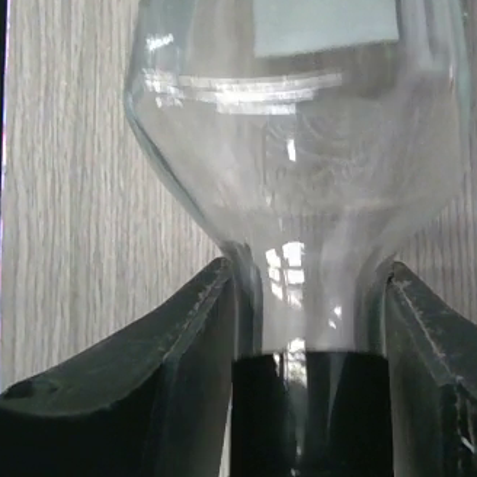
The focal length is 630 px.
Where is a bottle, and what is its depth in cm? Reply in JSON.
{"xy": [295, 87], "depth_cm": 11.5}
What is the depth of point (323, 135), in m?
0.116
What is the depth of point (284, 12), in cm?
11.7
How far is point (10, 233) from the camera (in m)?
0.242
